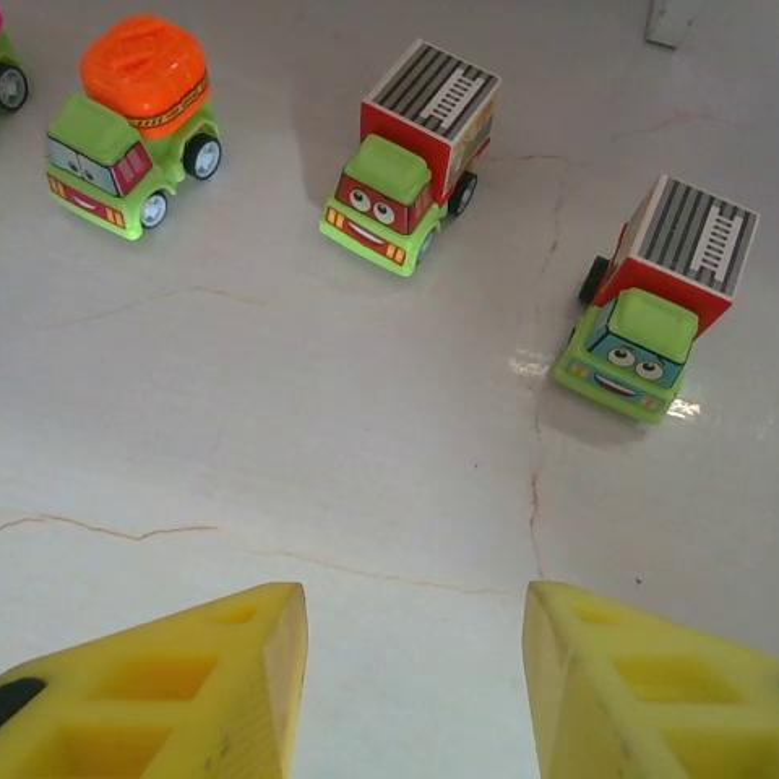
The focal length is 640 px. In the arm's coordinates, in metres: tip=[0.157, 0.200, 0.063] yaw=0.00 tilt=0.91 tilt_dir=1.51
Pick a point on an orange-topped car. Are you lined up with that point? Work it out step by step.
Orange-topped car: pixel (140, 130)
Where the gripper would land if lowered vertically: (396, 641)
Error right in the picture ≈ -0.069 m
Error up in the picture ≈ 0.117 m
Picture right, in the arm's axes = (cos(yaw), sin(yaw)) = (cos(0.00), sin(0.00)) = (1.000, 0.000)
Picture up, in the arm's axes = (-sin(yaw), cos(yaw)) = (0.000, 1.000)
Move = error right · picture right + error up · picture up = -0.069 · (1.000, 0.000) + 0.117 · (0.000, 1.000) = (-0.069, 0.117) m
Target = tip + move = (0.157, 0.200) + (-0.069, 0.117) = (0.088, 0.317) m
Distance to move = √((-0.069)² + 0.117²) = 0.136 m
Lined up (within 0.02 m)? 0.136 ≥ 0.02, so no
